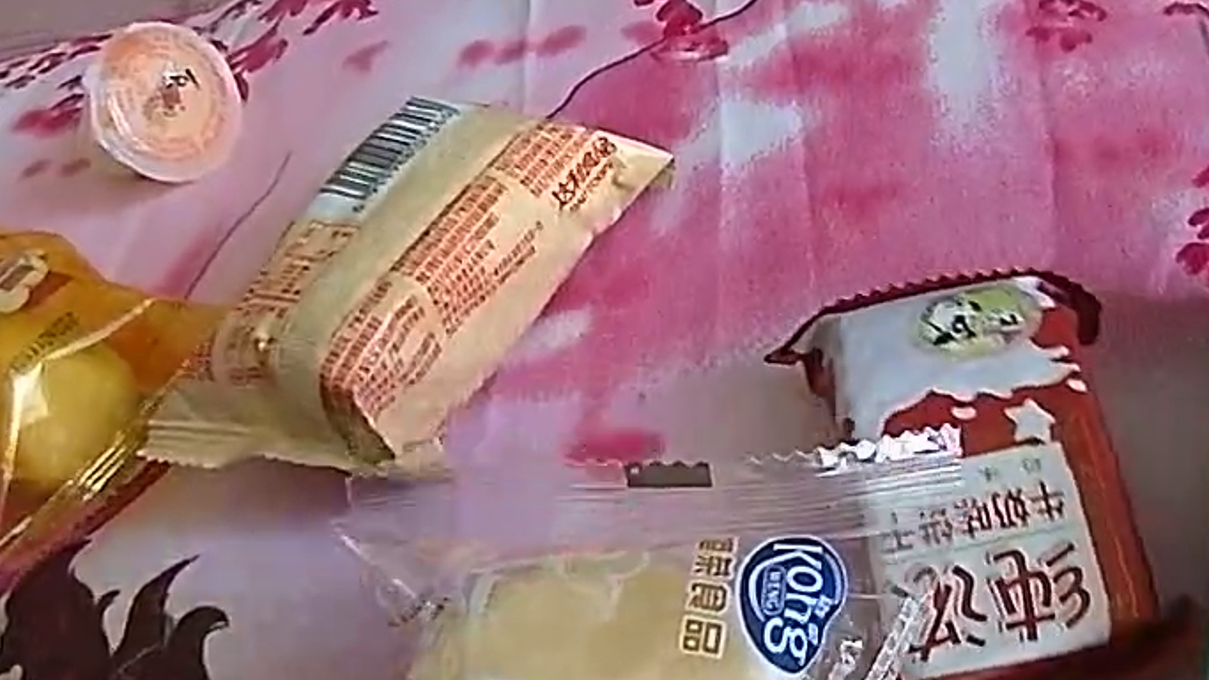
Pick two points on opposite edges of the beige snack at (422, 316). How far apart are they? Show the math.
Real size ≈ 4.6 cm
Edges: (299, 218), (493, 372)
Apparent size = √((493 - 299)² + (372 - 218)²) = 248 px
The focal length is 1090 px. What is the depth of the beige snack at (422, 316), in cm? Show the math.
Depth = focal length · real size / apparent size = 1090 · 4.6 / 248 = 20.2 cm
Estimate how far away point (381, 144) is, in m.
0.20
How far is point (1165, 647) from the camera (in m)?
0.13
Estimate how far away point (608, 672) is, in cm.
11.9
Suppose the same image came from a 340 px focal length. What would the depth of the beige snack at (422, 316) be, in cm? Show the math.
Depth = focal length · real size / apparent size = 340 · 4.6 / 248 = 6.3 cm
